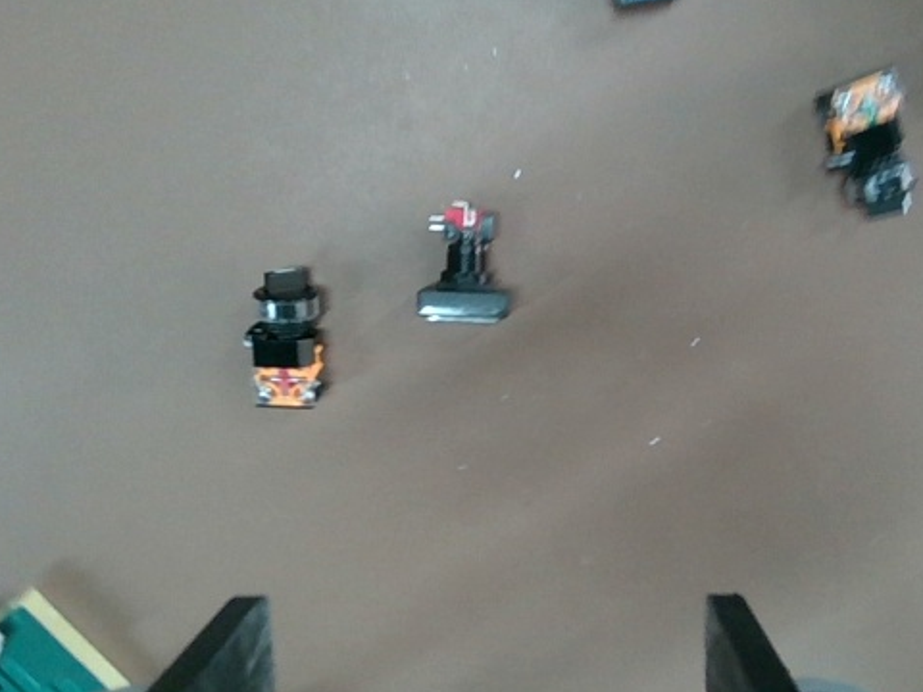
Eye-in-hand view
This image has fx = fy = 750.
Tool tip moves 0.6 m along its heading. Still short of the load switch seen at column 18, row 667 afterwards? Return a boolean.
False
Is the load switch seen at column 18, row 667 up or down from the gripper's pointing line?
Down
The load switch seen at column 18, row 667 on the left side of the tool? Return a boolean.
True
